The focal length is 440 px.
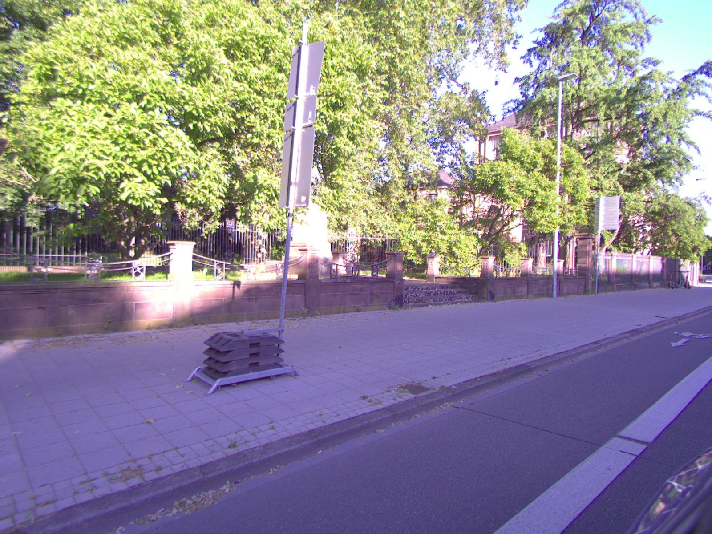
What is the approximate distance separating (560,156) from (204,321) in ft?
51.4

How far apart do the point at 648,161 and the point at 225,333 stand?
1082 inches

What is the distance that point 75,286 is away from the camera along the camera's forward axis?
6.51 metres

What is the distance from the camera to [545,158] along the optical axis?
1859 cm

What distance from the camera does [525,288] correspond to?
17.1 m

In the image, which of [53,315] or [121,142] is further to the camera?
[53,315]

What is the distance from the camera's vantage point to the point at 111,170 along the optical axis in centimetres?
553

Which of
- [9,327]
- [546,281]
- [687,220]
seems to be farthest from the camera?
[687,220]

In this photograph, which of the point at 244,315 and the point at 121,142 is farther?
the point at 244,315

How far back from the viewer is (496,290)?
613 inches

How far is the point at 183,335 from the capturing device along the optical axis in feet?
22.4

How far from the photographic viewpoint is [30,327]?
241 inches

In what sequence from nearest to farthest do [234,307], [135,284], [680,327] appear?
1. [135,284]
2. [234,307]
3. [680,327]

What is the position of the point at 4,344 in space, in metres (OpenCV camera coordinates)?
(-4.75, 1.01, 5.67)

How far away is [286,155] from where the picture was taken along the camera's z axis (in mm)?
5405

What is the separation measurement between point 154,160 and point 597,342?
26.7 feet

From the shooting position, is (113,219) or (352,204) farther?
(352,204)

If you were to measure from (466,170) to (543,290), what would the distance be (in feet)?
20.8

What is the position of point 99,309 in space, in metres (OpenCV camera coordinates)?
(-4.07, 0.66, 6.77)

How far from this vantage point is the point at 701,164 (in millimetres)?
32726

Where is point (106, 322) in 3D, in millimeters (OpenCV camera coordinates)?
(-4017, 861, 6848)

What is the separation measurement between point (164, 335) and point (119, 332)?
819 millimetres

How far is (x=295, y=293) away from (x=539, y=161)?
526 inches
